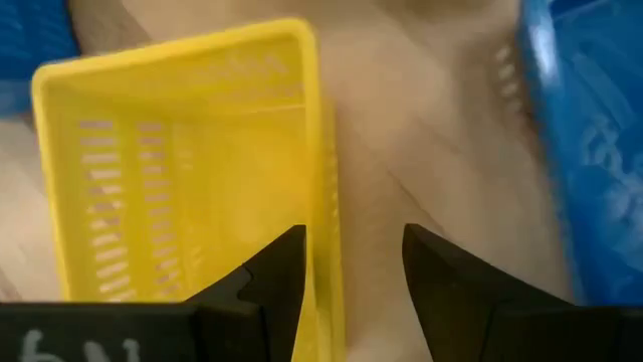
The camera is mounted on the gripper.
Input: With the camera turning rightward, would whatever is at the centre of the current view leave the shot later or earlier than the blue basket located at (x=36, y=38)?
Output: later
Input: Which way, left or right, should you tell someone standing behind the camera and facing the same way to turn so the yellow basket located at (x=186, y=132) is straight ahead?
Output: left
